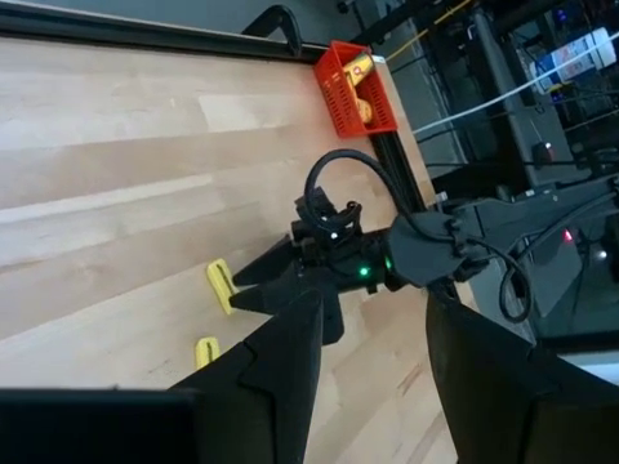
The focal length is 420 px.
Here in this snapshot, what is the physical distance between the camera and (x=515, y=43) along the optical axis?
43.00 inches

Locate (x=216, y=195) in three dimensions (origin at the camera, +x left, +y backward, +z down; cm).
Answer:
(10.7, -48.7, -4.2)

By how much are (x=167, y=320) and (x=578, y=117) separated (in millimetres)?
3393

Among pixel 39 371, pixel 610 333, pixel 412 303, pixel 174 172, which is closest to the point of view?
pixel 39 371

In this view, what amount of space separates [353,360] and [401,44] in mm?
2499

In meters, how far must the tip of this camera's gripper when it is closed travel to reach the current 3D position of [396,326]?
0.594

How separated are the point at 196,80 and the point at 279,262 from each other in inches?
9.51

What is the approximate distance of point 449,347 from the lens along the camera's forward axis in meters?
0.086

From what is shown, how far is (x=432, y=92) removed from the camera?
3.005 meters

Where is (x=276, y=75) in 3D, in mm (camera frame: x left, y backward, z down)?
(48, -621, -231)

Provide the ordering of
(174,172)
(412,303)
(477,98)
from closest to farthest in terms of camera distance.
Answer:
(174,172)
(412,303)
(477,98)

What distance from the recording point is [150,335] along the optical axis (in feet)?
1.290

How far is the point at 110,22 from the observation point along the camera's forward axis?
1.412 feet

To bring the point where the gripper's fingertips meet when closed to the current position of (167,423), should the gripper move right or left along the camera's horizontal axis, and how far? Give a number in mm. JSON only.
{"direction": "left", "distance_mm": 29}

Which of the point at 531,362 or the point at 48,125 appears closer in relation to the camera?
the point at 531,362

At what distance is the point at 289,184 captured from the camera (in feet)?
1.904

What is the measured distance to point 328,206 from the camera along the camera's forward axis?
1.342 ft

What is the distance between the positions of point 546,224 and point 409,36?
2.485 meters

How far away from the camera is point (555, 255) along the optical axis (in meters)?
1.224

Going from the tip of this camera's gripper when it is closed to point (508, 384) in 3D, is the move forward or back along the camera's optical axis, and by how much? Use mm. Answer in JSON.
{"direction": "back", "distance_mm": 46}

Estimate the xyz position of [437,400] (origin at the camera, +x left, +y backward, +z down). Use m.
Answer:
(-0.221, -0.704, 0.291)

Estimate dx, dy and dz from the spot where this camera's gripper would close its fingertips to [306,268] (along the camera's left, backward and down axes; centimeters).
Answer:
(2.0, -32.4, 1.8)

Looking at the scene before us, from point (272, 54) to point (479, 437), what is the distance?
0.623m

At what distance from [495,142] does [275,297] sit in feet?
2.757

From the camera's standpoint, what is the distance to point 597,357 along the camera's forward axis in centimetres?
319.2

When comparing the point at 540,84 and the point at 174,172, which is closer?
the point at 174,172
